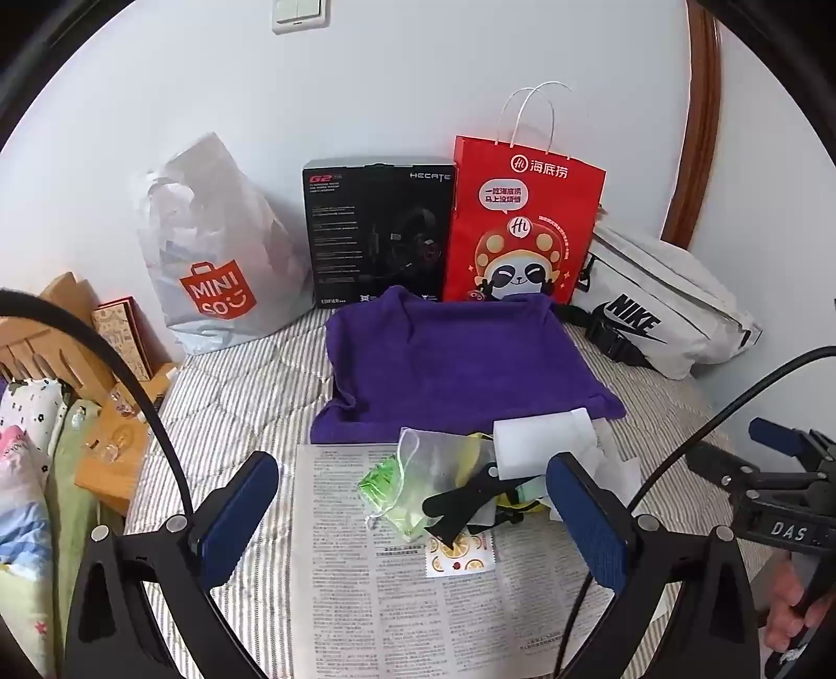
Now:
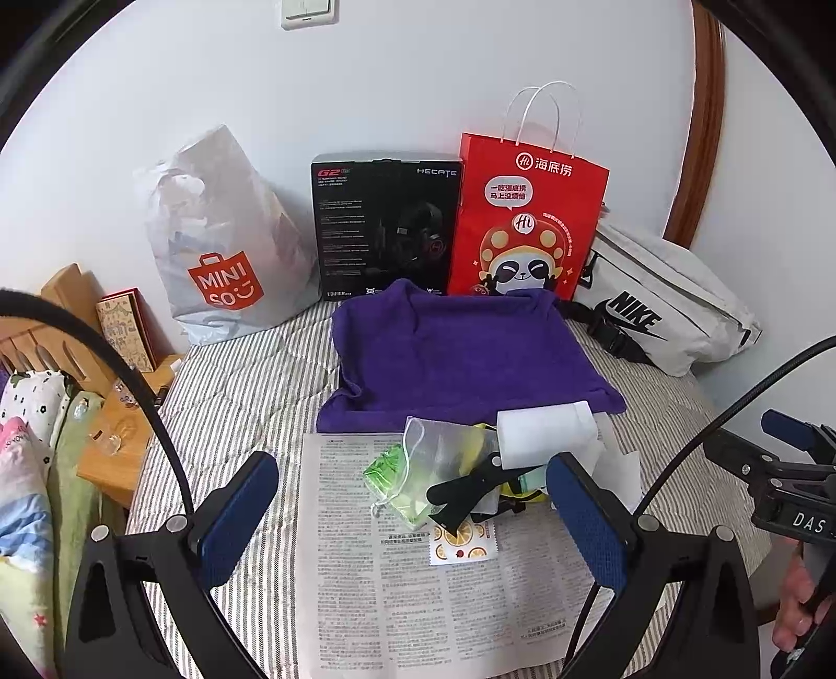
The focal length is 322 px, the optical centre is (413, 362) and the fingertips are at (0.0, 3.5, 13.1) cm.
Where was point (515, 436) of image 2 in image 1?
[512, 446]
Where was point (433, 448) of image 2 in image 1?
[429, 459]
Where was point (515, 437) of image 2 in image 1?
[512, 447]
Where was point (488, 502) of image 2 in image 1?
[485, 513]
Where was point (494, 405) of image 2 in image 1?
[490, 414]
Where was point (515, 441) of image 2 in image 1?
[512, 451]
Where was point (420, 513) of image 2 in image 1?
[415, 525]
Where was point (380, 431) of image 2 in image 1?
[374, 441]
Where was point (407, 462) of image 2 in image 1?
[402, 474]
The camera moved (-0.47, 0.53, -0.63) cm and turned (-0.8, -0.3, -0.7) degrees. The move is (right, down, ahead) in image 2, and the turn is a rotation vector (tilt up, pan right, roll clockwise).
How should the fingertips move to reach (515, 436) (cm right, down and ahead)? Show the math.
Same point in image 1: (512, 446)
Lens distortion: small
Without the rotation = (512, 446) rotated by (0.8, 0.3, 0.7) degrees = (512, 443)
Disparity in y = 443 - 436 = 7 px, too small to triangulate
Depth ≈ 27.9 cm
Right of the camera ≈ 9.4 cm
Down from the camera ≈ 6.8 cm
Offset = (right, down, depth) - fingertips = (9.4, 6.8, 27.9) - (0.0, 3.5, 13.1) = (9.4, 3.3, 14.8) cm
Between the fingers? no
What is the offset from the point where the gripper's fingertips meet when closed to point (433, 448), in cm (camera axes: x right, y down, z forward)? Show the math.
Same point in image 1: (429, 459)
Lens distortion: small
Without the rotation = (429, 459) rotated by (0.8, 0.3, 0.7) degrees = (429, 454)
Disparity in y = 454 - 448 = 6 px, too small to triangulate
Depth ≈ 30.3 cm
Right of the camera ≈ 2.0 cm
Down from the camera ≈ 8.3 cm
Offset = (right, down, depth) - fingertips = (2.0, 8.3, 30.3) - (0.0, 3.5, 13.1) = (2.0, 4.8, 17.2) cm
Between the fingers? no
